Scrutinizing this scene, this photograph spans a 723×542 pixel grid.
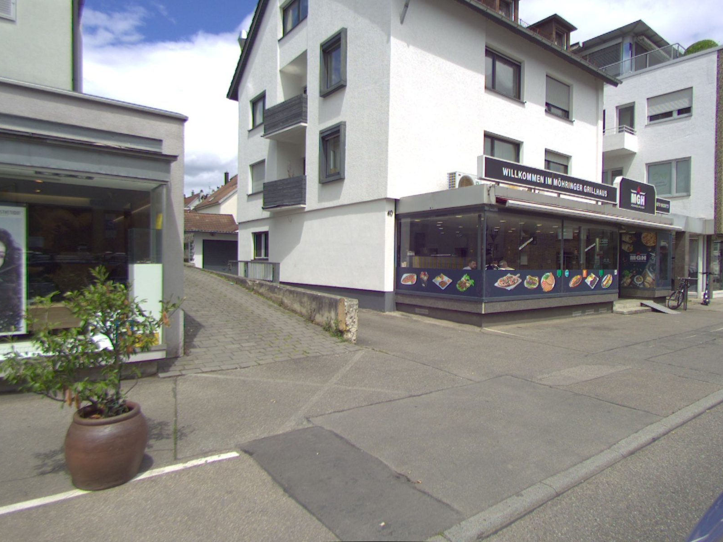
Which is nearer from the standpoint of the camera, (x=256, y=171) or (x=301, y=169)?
(x=301, y=169)

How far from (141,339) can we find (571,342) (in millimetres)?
7052

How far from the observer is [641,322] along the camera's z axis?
11.4m

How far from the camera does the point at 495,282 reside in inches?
392

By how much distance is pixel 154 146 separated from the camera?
5863 mm

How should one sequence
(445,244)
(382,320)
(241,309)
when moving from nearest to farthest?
(241,309) < (382,320) < (445,244)

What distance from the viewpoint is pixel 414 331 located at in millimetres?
9108

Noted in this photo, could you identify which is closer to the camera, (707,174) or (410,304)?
(410,304)

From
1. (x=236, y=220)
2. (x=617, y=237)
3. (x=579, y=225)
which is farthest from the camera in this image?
(x=236, y=220)

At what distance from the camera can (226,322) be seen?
7820 millimetres

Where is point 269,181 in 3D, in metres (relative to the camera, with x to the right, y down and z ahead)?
(-3.41, -3.19, 16.69)

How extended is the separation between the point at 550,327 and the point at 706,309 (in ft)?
29.1

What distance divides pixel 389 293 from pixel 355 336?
4.56 metres

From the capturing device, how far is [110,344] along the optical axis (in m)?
5.22

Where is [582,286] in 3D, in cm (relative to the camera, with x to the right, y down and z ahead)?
(609, 42, 1214)

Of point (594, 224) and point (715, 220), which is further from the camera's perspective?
point (715, 220)

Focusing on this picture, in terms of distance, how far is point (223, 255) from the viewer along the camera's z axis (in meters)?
27.7

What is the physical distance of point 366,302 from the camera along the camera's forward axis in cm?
1279

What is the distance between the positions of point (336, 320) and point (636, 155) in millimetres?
21222

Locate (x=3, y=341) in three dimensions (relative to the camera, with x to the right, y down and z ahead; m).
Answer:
(-3.74, 0.71, 4.86)

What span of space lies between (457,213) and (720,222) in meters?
16.2

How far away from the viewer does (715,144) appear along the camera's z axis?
1927cm

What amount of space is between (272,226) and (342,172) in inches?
211
